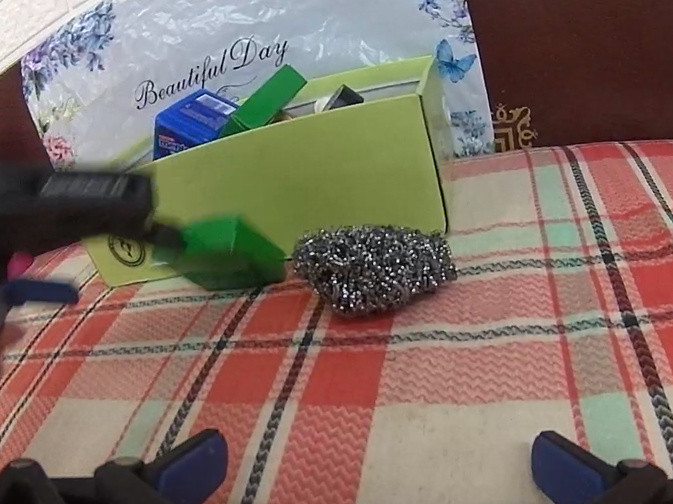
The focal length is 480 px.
Question: Which horizontal direction in the frame leads the steel scourer near 377,271 to the small green box near 232,252?
Answer: left

Question: i want the flowered plastic bag near 249,18 where the lime box near 313,172 is. how far left/right, up/down and forward/back in camera terms? Measure in inches.
Answer: 3.0 inches right, 7.1 inches down, 3.4 inches back

Question: Is the steel scourer near 377,271 too big across to fit between gripper fingers set to 0.73 inches?
Answer: yes

